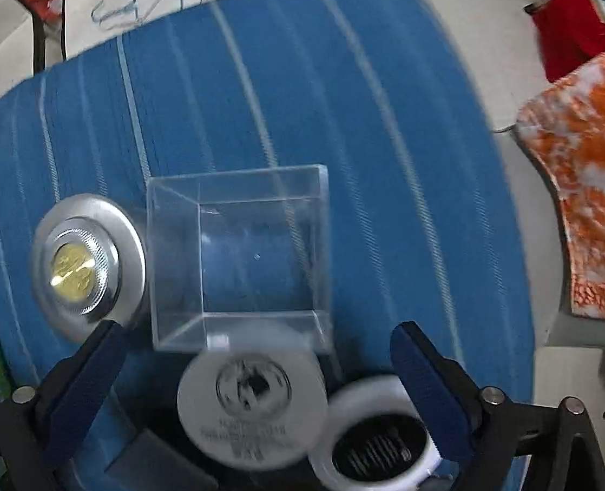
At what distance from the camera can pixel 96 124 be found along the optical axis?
6.61 inches

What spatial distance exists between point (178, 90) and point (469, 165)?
0.174 meters

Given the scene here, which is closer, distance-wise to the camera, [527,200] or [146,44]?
[146,44]

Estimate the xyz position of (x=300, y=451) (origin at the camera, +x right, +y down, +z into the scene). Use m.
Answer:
(0.002, 0.095, 0.133)

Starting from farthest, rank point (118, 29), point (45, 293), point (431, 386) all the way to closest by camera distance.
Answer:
point (118, 29)
point (45, 293)
point (431, 386)

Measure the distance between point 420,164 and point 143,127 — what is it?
159 millimetres

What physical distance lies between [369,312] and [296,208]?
0.066m

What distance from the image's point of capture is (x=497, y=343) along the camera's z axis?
17.1cm

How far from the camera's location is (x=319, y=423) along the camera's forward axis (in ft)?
0.441

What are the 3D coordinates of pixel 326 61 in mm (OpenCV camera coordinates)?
(17, -105, 171)

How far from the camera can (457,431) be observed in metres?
0.071

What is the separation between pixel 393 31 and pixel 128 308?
0.214m

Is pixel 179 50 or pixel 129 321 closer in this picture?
pixel 129 321

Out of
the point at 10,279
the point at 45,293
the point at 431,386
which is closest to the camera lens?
the point at 431,386

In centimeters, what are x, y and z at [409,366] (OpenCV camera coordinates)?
(3.6, 4.0, 10.1)

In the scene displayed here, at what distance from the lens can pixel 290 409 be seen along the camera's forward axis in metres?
0.133

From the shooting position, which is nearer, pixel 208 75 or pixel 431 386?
pixel 431 386

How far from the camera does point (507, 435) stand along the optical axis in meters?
0.058

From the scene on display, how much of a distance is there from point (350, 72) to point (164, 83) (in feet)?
0.362

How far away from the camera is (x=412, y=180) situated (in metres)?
0.171

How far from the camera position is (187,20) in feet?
0.556

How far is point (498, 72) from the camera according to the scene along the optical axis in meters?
0.918

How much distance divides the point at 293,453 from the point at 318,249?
102 millimetres
